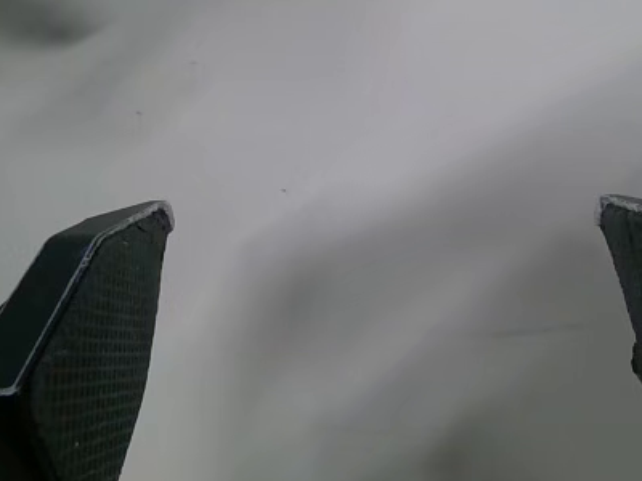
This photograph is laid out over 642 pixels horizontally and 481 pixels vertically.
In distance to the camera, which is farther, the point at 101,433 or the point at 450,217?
the point at 450,217

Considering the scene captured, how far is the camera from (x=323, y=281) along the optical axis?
15.3 centimetres

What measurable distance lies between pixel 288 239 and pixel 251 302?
0.02 m

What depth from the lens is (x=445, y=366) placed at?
13.6 cm

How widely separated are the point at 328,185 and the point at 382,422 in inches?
2.52

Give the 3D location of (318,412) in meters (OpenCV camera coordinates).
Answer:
(0.000, 0.037, 0.137)

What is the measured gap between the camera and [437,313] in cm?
14.2

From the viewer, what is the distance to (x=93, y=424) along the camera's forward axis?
7.3 centimetres

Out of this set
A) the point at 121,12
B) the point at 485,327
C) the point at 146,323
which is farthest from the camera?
the point at 121,12

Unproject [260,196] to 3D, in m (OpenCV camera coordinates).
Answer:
(-0.016, -0.012, 0.171)

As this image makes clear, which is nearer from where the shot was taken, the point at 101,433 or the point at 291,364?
the point at 101,433

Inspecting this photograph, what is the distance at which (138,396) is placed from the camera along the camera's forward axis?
0.295 feet

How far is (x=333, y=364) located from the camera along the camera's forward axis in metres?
0.14

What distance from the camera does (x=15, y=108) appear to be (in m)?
0.21

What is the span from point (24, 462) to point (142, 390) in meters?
0.03

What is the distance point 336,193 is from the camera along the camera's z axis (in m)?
0.17

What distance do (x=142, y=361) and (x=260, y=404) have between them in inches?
2.12

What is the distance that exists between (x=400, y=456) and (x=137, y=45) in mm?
164

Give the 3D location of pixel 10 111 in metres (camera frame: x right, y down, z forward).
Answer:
(-0.106, -0.044, 0.213)

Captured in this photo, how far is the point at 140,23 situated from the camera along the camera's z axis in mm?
224

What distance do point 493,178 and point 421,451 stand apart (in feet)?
0.22

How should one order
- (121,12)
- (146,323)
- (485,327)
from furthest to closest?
(121,12) → (485,327) → (146,323)

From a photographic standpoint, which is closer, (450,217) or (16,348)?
(16,348)
